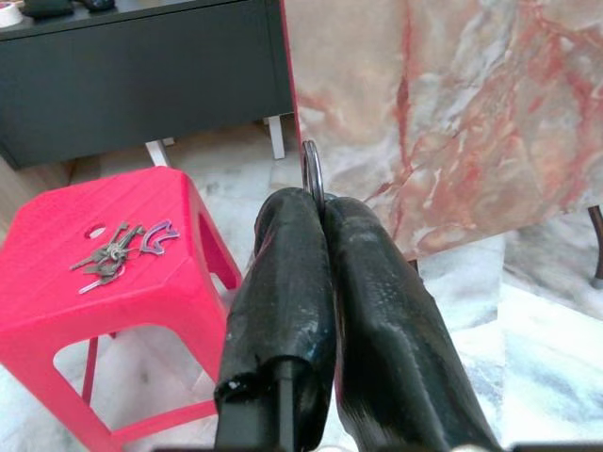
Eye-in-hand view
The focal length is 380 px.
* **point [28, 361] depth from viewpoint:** 19.1 in
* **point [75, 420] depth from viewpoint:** 23.4 in
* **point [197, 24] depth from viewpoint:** 37.0 in
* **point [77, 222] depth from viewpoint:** 21.9 in
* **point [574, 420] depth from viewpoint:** 28.0 in
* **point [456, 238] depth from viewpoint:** 27.8 in
